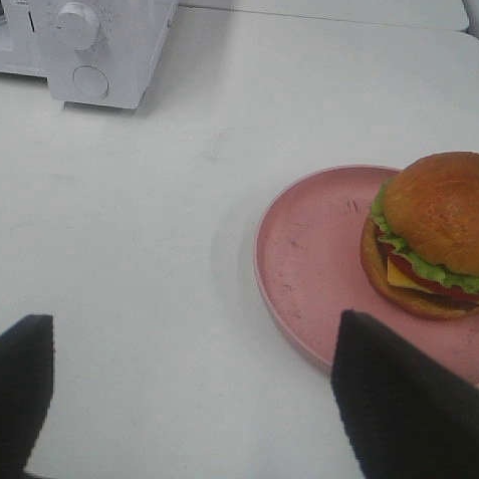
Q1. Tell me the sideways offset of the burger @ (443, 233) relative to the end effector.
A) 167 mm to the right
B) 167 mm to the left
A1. A) 167 mm to the right

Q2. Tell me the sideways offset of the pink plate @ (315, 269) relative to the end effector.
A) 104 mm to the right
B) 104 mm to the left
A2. A) 104 mm to the right

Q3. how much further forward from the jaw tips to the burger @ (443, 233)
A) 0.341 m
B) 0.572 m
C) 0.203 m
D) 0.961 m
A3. C) 0.203 m

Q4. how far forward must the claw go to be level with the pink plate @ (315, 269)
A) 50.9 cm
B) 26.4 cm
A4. B) 26.4 cm

